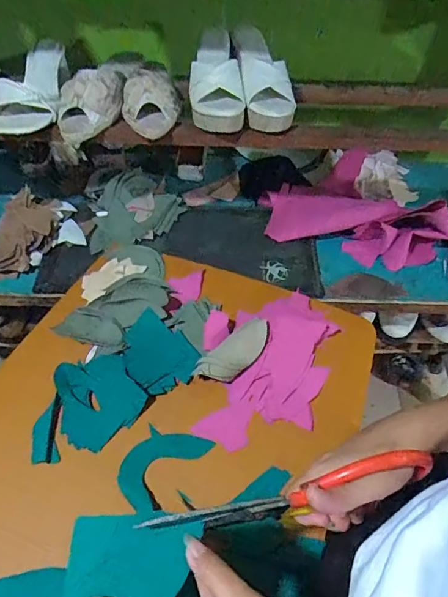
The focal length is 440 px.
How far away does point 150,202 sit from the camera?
0.990 meters

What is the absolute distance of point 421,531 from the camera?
11.04 inches

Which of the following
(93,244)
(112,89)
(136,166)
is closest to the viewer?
(112,89)

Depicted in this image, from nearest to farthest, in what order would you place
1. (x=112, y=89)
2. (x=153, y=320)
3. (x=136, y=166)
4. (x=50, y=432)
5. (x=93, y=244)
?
(x=50, y=432), (x=153, y=320), (x=112, y=89), (x=93, y=244), (x=136, y=166)

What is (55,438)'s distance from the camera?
1.836ft

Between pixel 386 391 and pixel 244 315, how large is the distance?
0.945 m

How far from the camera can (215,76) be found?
0.728 meters

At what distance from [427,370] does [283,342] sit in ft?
3.511

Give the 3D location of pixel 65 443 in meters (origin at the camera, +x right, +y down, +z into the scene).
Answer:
(-0.199, 0.184, 0.559)

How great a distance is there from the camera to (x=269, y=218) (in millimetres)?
951

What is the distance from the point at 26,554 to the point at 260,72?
2.526 feet

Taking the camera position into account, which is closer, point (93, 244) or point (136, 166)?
point (93, 244)

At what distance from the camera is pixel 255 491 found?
0.514 m

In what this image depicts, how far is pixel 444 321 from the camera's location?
105.1 cm

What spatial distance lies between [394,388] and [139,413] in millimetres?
1114

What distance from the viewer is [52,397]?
0.583 meters

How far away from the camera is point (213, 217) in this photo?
0.973m

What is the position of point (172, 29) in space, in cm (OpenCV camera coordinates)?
(-11.1, -57.7, 98.8)

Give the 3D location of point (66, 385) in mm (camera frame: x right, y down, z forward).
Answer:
(-209, 115, 590)

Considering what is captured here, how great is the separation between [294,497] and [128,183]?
0.842 meters

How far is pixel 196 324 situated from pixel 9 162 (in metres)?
0.742

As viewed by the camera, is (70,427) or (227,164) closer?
(70,427)

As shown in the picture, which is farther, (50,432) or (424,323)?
(424,323)
